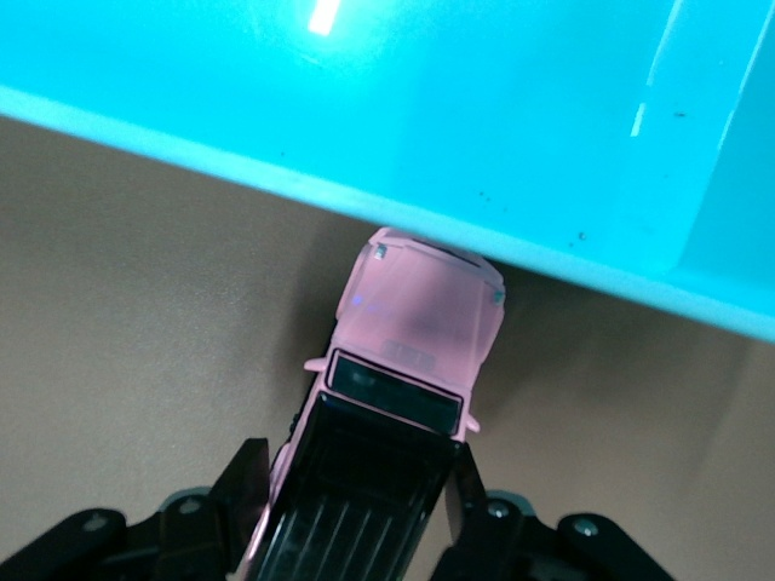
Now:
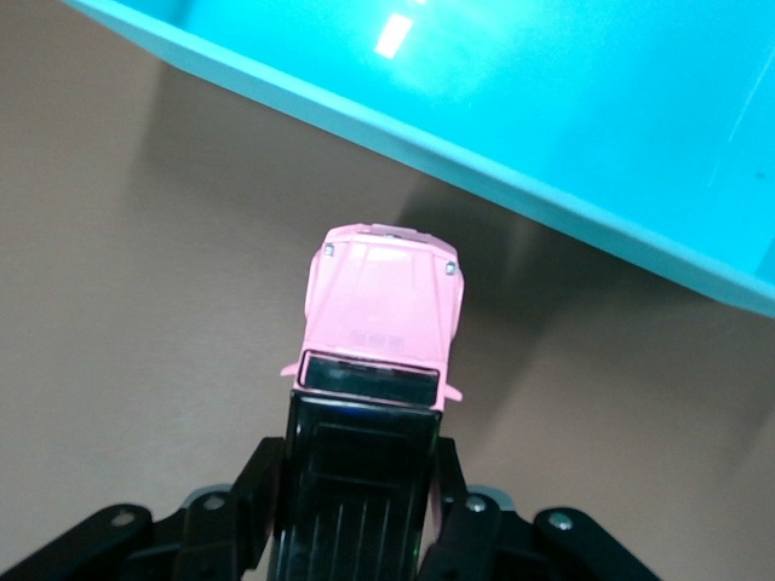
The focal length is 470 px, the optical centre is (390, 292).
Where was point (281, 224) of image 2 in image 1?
[18, 238]
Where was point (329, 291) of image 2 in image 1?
moved
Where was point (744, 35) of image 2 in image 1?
out of view
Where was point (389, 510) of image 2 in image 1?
moved
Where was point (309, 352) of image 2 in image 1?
moved
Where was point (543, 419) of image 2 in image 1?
hidden
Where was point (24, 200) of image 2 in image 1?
out of view
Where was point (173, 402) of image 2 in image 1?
out of view
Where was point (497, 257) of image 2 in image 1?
[324, 241]
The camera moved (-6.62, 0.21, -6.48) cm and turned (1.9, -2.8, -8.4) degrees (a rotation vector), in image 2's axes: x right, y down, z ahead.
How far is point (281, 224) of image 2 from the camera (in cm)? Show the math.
Same point in image 1: (18, 238)
Lens distortion: small
Corrected for the turn = (18, 238) rotated by (-1.9, 2.8, 8.4) degrees = (66, 205)
Shift in x = 66 − 281 = -215 px
Pixels from centre = 66 − 390 = -324 px
Depth = (focal length × move right − pixels from centre × move ahead) ÷ shift = (470 × (-6.62) − (-324) × (-6.48)) ÷ (-215) = (-3111.4 − 2099.52) ÷ (-215) = -5210.92 ÷ (-215) = 24.2 cm
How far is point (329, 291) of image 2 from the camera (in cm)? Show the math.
Same point in image 1: it moved, so can't triangulate
Depth ≈ 14.5 cm
